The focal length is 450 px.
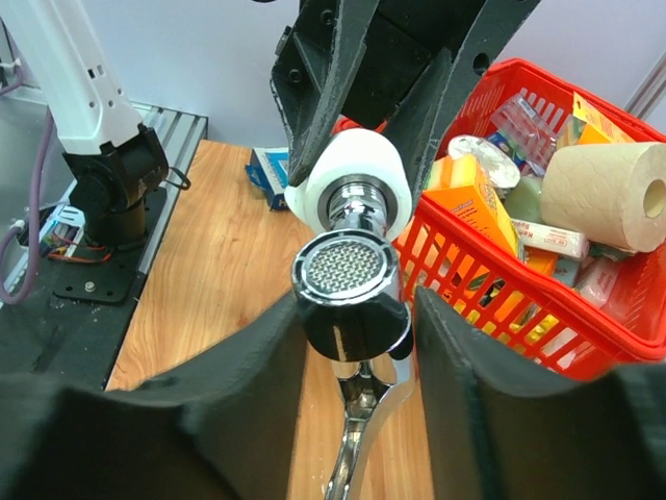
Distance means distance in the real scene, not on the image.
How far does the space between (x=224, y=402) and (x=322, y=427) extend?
0.413m

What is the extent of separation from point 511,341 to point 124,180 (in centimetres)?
39.9

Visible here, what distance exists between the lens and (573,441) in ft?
0.147

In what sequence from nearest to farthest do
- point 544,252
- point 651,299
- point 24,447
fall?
point 24,447 < point 651,299 < point 544,252

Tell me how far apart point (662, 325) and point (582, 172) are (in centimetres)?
21.9

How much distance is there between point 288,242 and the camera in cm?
62.5

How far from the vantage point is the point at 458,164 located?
0.466 metres

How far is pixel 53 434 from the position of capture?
39mm

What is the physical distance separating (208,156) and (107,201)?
269 millimetres

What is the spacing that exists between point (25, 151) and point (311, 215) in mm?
636

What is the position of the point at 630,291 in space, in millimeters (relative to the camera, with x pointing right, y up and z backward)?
(306, -42, -436)

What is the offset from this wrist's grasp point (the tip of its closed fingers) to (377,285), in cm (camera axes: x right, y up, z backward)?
(0.7, 0.8, 3.7)

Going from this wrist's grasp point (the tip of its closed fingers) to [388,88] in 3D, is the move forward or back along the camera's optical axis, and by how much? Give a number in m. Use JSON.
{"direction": "forward", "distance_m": 0.066}

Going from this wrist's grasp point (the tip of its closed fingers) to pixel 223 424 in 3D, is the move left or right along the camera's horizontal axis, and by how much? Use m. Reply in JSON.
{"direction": "left", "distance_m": 0.021}

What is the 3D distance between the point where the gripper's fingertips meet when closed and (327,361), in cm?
37.4

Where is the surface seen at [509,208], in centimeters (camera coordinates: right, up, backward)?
(22.4, 5.2, -55.0)

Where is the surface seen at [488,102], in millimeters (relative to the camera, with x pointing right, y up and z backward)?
(230, 218, -642)

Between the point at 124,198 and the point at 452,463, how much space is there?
1.497ft

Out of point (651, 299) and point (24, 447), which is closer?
point (24, 447)

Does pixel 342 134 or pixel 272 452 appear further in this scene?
pixel 342 134

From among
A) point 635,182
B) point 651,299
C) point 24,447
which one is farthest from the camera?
point 635,182

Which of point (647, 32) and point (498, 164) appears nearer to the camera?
point (498, 164)

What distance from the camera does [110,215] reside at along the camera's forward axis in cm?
49.5

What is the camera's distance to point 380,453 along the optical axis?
44.7 cm

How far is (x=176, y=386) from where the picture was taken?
7.4 cm

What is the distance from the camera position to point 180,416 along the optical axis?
0.180 ft

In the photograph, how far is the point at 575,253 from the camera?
0.483 metres
